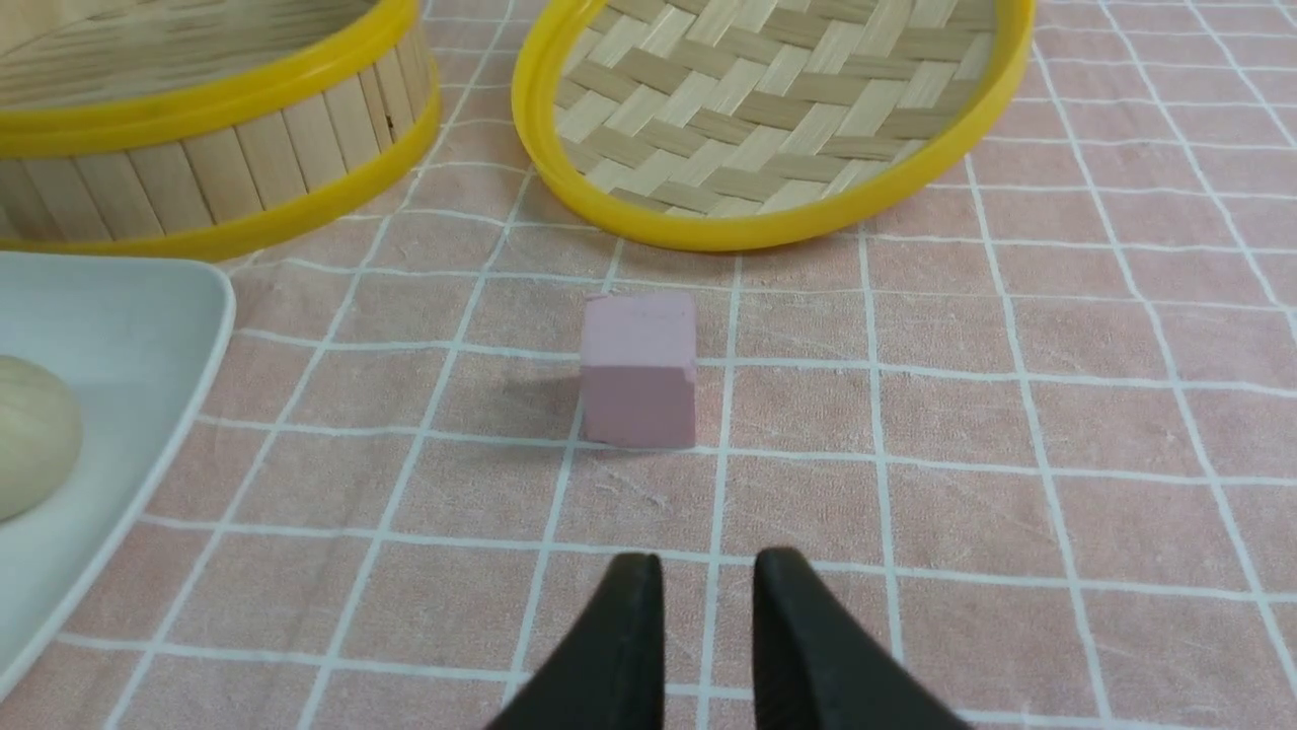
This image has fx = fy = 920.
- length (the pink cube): 4.7 centimetres
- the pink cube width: 3.4 centimetres
